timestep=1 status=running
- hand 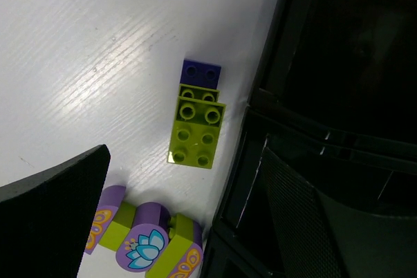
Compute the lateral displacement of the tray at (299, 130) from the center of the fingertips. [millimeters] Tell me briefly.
Around 75 millimetres to the right.

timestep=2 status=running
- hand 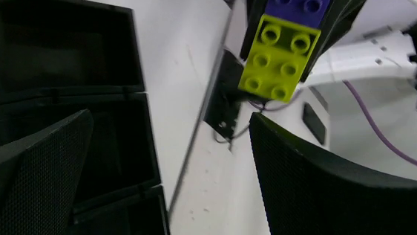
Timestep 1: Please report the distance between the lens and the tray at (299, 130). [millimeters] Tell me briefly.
178 millimetres from the camera.

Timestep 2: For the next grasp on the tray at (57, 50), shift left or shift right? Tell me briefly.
Going by the photo, left.

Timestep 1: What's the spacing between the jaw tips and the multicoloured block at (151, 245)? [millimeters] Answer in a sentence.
I estimate 149 millimetres.

